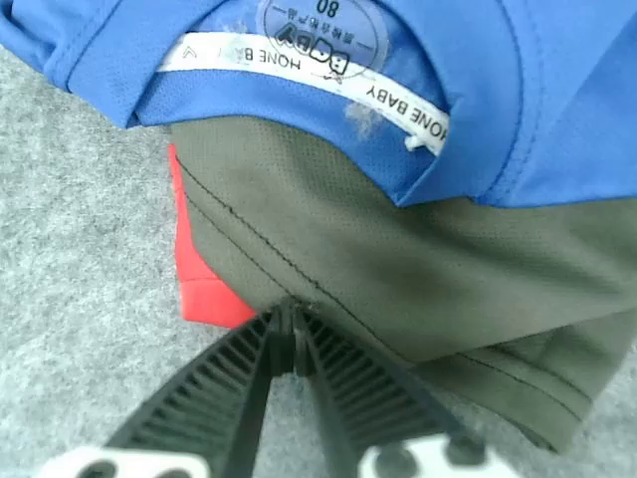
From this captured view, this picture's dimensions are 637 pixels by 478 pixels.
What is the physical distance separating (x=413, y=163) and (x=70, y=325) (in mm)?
135

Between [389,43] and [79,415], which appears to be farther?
[79,415]

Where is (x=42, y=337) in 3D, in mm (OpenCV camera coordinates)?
(-97, 37, 165)

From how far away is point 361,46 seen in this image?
4.48 inches

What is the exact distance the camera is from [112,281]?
17.0 cm

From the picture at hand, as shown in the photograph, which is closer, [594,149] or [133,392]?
[594,149]

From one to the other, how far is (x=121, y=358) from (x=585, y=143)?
0.529 ft

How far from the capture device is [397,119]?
119mm

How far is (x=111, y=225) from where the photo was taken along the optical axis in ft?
0.565

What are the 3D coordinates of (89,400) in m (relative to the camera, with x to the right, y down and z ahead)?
(-0.079, 0.060, 0.163)

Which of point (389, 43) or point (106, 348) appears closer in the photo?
point (389, 43)

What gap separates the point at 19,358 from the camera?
164 mm

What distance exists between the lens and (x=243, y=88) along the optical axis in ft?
0.408

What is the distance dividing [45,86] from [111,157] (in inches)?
1.53

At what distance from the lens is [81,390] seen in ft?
0.537

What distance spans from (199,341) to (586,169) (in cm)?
13.4

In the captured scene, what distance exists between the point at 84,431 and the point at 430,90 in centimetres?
16.1

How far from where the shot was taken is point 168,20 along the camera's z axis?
0.393 ft

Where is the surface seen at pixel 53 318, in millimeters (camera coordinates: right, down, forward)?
(-94, 31, 167)

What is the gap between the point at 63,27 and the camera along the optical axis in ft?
0.410

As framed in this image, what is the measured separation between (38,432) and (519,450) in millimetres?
169
